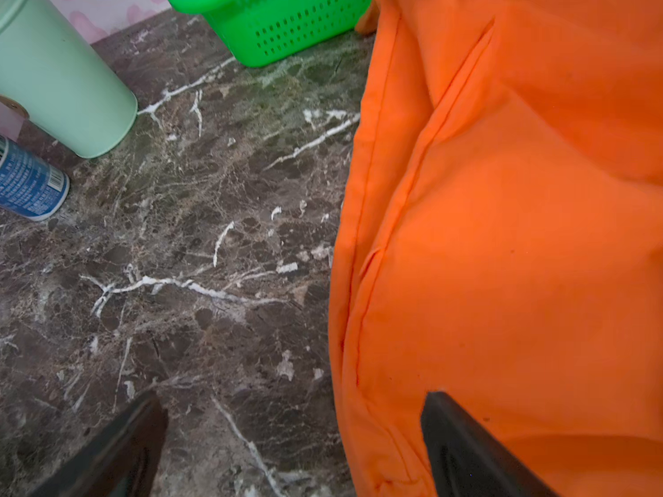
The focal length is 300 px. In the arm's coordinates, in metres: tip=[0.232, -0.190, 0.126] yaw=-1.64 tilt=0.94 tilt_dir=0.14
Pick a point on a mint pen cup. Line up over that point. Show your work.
Mint pen cup: at (10, 42)
Spot straight below the gripper: (339, 396)
Error right in the picture ≈ -0.261 m
Error up in the picture ≈ 0.267 m
Picture right, in the arm's axes = (cos(yaw), sin(yaw)) = (cos(-1.64), sin(-1.64)) = (-0.069, -0.998)
Picture up, in the arm's axes = (-sin(yaw), cos(yaw)) = (0.998, -0.069)
Move = error right · picture right + error up · picture up = -0.261 · (-0.069, -0.998) + 0.267 · (0.998, -0.069) = (0.284, 0.242) m
Target = tip + move = (0.232, -0.190) + (0.284, 0.242) = (0.516, 0.052) m
Distance to move = √(0.284² + 0.242²) = 0.373 m
Lined up to begin with (within 0.02 m)? 0.373 ≥ 0.02, so no
